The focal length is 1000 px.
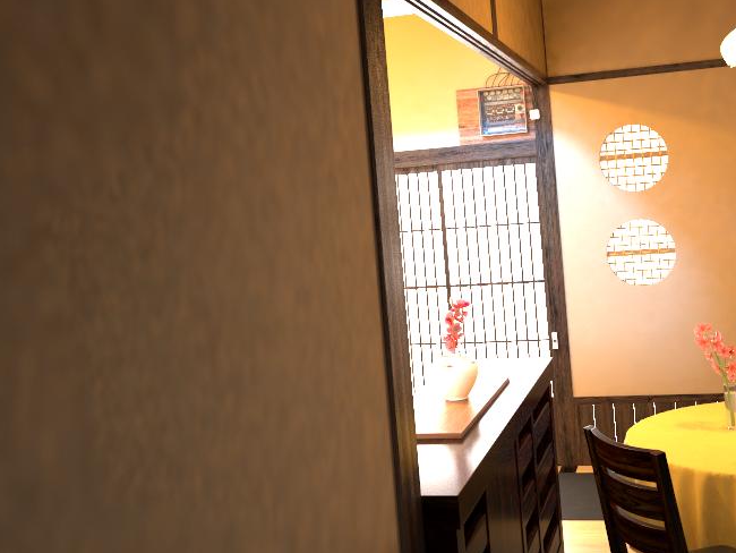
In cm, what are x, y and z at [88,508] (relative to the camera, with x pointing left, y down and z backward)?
(36, 30, -133)

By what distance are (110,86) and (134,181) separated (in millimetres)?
141

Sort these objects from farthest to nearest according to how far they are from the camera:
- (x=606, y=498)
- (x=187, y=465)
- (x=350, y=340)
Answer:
(x=606, y=498) > (x=350, y=340) > (x=187, y=465)

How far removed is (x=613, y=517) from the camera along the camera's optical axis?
3.47 meters

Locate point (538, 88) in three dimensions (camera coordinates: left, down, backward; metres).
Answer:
(-1.09, -1.20, -6.32)

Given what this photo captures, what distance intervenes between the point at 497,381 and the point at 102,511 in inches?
120

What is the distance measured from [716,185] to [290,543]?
15.8ft

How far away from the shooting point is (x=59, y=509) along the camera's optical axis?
1270 millimetres

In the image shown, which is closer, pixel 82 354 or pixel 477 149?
pixel 82 354

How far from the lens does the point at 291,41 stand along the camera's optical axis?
209cm

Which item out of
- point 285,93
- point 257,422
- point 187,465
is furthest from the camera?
point 285,93

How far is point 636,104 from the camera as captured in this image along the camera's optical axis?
6151mm

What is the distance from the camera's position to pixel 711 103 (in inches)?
237

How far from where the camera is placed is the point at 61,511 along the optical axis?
4.18ft

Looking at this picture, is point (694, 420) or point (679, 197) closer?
point (694, 420)

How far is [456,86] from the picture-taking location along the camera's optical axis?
6.48 m

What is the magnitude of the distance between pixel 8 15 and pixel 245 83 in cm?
68

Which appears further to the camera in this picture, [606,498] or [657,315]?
[657,315]

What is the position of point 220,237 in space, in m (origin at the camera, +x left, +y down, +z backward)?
(0.25, -0.07, -1.73)

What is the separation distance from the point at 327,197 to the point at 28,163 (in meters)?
1.07

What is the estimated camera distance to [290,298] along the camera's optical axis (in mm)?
2015

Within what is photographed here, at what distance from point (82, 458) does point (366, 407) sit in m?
1.18

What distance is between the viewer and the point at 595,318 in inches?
250
